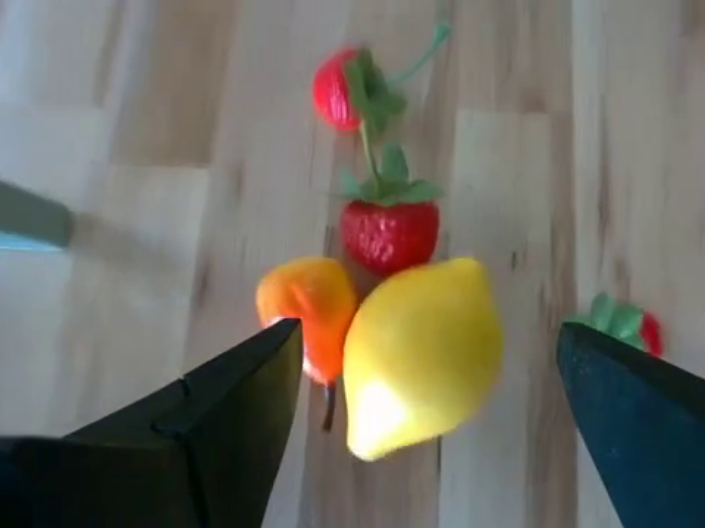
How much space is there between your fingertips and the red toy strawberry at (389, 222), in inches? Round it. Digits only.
2
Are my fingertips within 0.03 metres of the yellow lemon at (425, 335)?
yes
